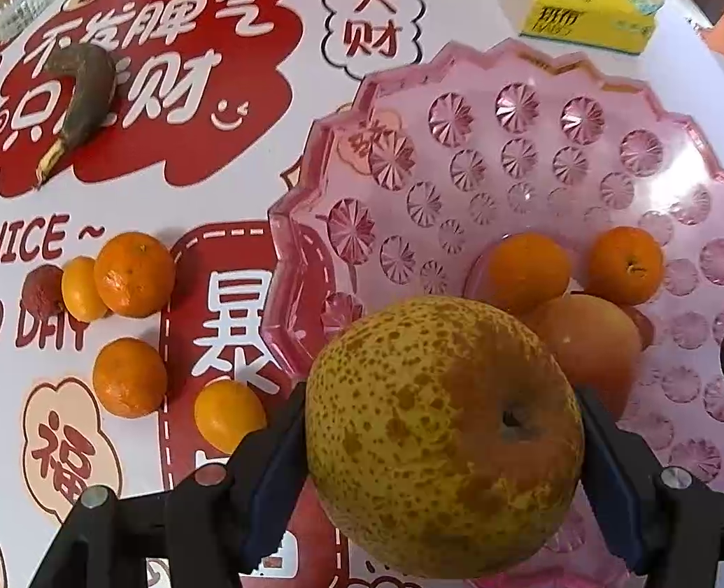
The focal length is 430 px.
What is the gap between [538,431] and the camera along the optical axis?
0.267 ft

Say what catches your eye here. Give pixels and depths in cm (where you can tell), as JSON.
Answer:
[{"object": "speckled yellow-brown pear", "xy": [444, 436], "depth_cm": 7.5}, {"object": "pink plastic fruit tray", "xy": [580, 142], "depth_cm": 22.1}, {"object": "blackened banana", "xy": [80, 94]}, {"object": "white table", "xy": [294, 135], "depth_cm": 25.6}, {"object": "small reddish-brown fruit", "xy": [43, 290]}, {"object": "larger orange-pink fruit", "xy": [592, 349], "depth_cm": 15.1}]

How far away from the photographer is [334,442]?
0.278ft

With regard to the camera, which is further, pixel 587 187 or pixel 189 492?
pixel 587 187

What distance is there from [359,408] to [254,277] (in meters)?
0.158

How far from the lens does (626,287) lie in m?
0.195

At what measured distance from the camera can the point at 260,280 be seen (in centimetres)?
22.6

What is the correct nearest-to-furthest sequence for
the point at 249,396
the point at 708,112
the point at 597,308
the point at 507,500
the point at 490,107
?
the point at 507,500 < the point at 597,308 < the point at 249,396 < the point at 490,107 < the point at 708,112

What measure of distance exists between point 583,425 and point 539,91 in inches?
7.74

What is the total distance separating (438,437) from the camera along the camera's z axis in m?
0.075

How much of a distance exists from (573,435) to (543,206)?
0.600 feet

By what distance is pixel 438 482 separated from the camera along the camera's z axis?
0.236 ft

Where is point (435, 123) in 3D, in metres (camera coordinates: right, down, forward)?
(0.036, -0.088, 0.206)

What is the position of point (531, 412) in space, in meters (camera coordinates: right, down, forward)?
(0.035, 0.026, 0.084)

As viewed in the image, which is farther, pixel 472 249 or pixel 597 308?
pixel 472 249

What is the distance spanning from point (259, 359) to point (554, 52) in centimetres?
32.7

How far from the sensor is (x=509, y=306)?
0.643ft

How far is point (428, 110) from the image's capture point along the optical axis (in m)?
0.201
